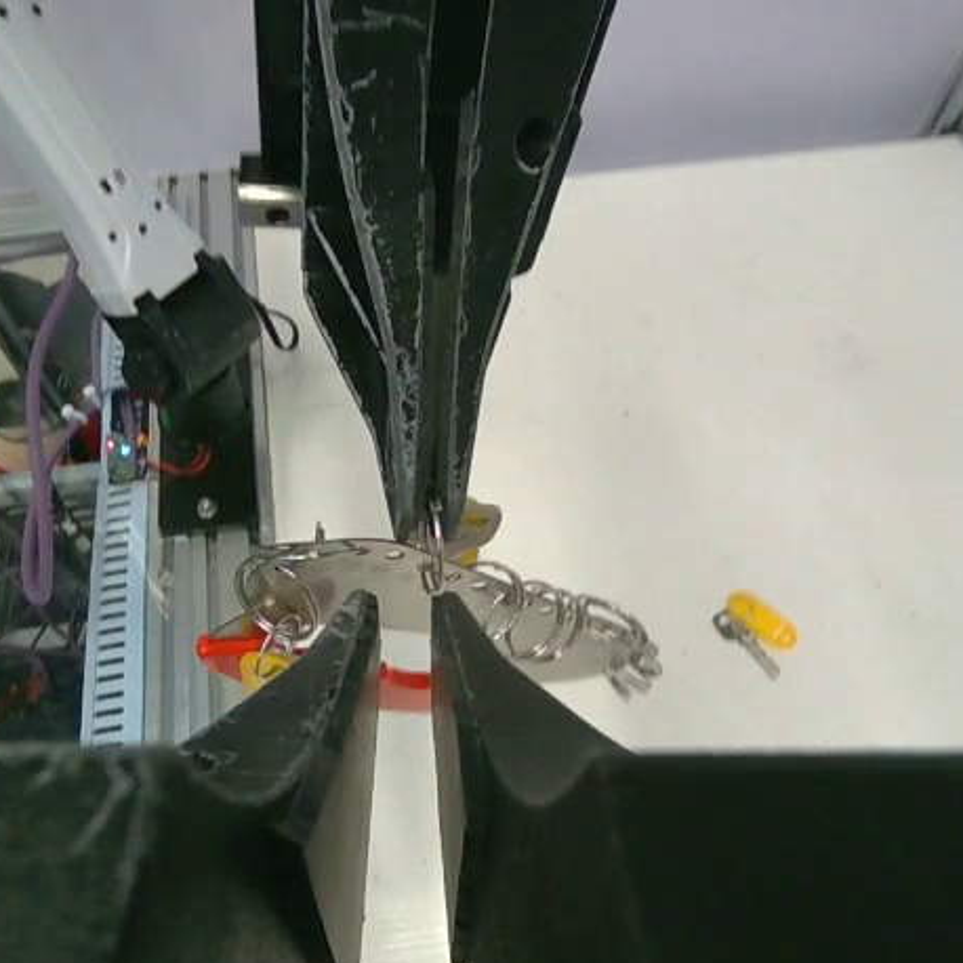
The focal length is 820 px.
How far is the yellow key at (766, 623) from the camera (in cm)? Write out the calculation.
Physical span ≈ 4.9 cm
Edge pixels: (729, 596), (793, 644)
Span in the image = √((793 - 729)² + (644 - 596)²) = 80 px
Depth = focal length · physical span / span in the image = 820 · 4.9 / 80 = 50.2 cm
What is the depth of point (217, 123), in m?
0.760
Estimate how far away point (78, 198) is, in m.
0.450
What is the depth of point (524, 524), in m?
0.574
